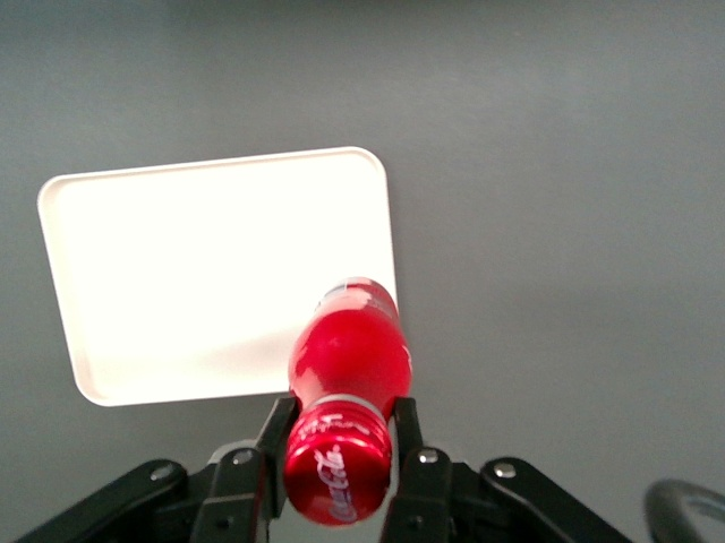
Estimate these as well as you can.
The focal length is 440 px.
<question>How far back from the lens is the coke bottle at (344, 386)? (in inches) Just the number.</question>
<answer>5.4</answer>
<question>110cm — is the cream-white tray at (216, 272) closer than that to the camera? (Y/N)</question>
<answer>Y</answer>
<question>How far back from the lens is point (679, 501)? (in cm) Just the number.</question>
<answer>54.5</answer>
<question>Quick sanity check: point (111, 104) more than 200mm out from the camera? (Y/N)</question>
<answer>Y</answer>
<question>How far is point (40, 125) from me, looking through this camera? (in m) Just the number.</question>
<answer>0.466</answer>
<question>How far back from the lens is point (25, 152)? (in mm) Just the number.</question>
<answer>470</answer>
